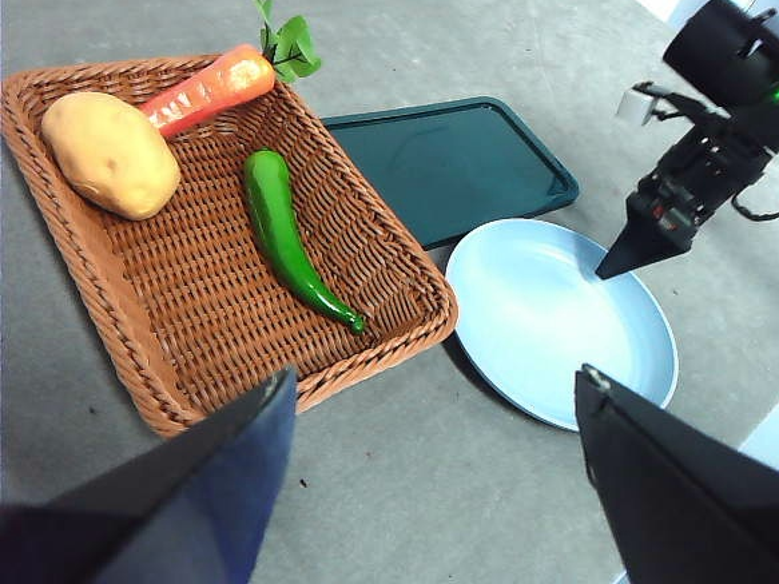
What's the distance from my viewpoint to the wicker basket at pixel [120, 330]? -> About 30.5 cm
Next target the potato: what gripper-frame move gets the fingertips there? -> Left by 19.8 cm; up by 0.6 cm; forward by 25.4 cm
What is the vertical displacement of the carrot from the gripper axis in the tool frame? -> Up by 3.8 cm
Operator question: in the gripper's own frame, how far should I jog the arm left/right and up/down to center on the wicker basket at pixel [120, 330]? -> Left by 15.8 cm; down by 6.6 cm
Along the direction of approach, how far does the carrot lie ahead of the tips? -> About 33.5 cm
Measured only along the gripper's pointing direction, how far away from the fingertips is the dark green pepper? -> About 27.9 cm
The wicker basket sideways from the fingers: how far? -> Left by 15.8 cm
